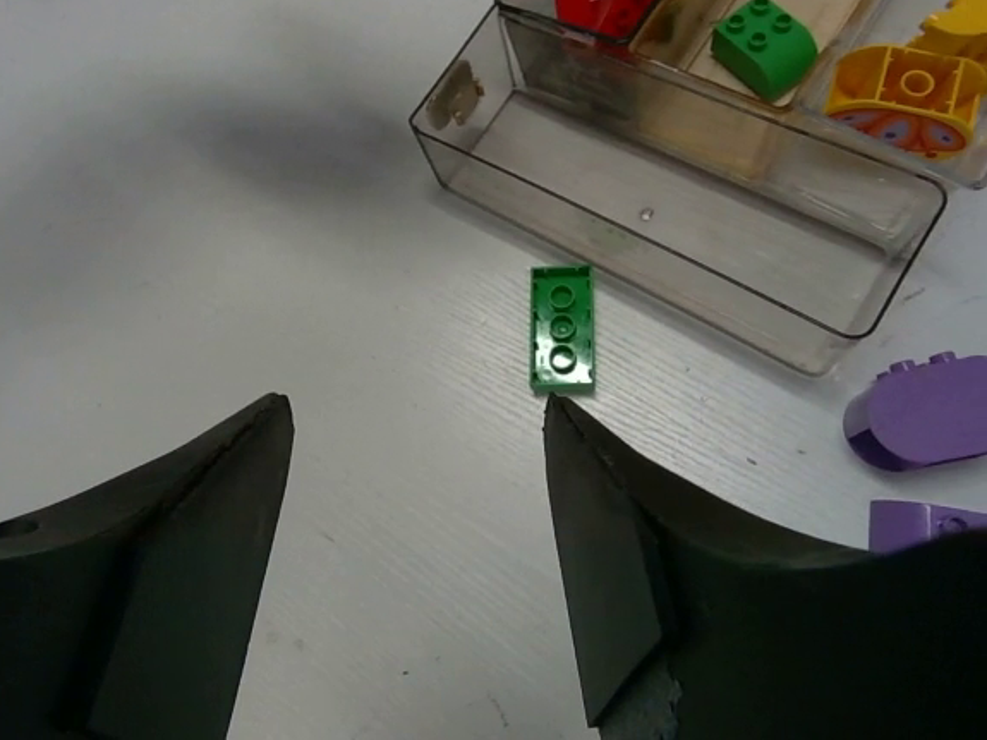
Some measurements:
Q: With y measured upward from the image's bottom edge, which of the small green lego near x=762, y=45 or the purple lego near x=922, y=414 comes first when sorting by y descending?
[a] the purple lego [b] the small green lego
A: [b]
Q: Counting the small green lego near x=762, y=45 and the purple lego near x=922, y=414, how many lie further left in the image than the purple lego near x=922, y=414: one or none?
[a] one [b] none
A: [a]
Q: Measuring horizontal pixel position from the image's left edge, is the purple lego near x=922, y=414 farther from that edge than the small green lego near x=762, y=45?
[a] yes [b] no
A: [a]
